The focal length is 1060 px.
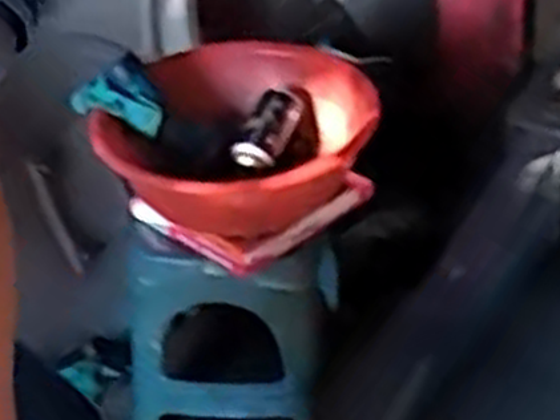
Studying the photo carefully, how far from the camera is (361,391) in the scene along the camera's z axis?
5.013 feet

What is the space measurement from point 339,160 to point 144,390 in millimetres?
467

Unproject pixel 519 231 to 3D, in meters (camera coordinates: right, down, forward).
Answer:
(0.405, 0.037, 1.775)

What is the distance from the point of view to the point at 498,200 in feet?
5.88

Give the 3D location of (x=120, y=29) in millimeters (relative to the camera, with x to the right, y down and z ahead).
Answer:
(-257, -291, 1756)

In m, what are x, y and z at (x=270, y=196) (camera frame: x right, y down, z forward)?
(-0.011, -0.017, 1.301)

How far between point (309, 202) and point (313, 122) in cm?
17.2

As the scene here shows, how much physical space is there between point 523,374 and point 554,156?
40.6 centimetres

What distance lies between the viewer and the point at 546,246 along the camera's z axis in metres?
1.78

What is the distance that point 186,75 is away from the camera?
1.53 m

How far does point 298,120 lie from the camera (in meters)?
1.49

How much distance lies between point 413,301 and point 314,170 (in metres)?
0.42

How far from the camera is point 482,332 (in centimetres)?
163.1

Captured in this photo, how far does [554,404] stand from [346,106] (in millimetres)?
539

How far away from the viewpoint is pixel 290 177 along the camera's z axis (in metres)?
1.31

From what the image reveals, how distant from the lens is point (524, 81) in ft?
6.15

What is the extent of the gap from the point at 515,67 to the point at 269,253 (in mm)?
712

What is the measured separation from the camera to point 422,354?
5.184 ft
